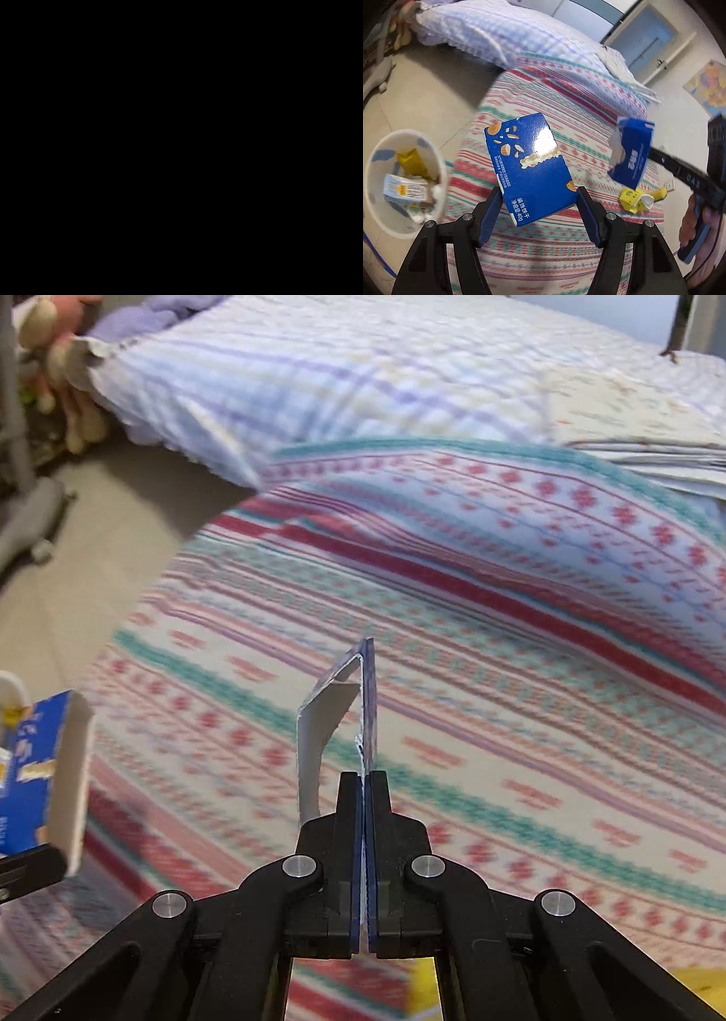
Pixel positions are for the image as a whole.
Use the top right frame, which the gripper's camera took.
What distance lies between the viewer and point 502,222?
167 millimetres

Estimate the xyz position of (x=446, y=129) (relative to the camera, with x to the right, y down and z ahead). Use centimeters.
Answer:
(-40.0, -10.1, 49.5)

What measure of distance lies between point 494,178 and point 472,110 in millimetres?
529

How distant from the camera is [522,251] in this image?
157 mm

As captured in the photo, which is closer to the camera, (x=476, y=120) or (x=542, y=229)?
(x=542, y=229)

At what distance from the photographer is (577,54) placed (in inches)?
14.53

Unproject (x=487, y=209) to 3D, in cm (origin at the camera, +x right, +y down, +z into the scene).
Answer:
(-3.1, 3.3, 7.4)

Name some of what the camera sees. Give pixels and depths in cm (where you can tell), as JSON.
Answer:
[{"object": "blue biscuit box", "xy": [529, 163], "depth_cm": 10.1}, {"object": "light blue carton", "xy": [405, 191]}, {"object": "wall map", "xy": [710, 84]}, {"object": "yellow wrapper", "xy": [412, 162]}, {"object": "door", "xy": [642, 38]}, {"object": "white trash bin", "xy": [378, 147]}]

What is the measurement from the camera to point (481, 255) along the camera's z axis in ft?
0.443

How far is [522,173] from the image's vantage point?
0.098 m

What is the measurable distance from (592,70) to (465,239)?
0.463 metres

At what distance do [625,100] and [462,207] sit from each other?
45.3 centimetres

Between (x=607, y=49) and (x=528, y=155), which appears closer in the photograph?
(x=528, y=155)

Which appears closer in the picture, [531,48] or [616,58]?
[531,48]

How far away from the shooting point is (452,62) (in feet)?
2.176

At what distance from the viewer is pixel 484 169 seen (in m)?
0.196

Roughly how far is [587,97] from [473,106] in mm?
527

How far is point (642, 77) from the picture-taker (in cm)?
157.3
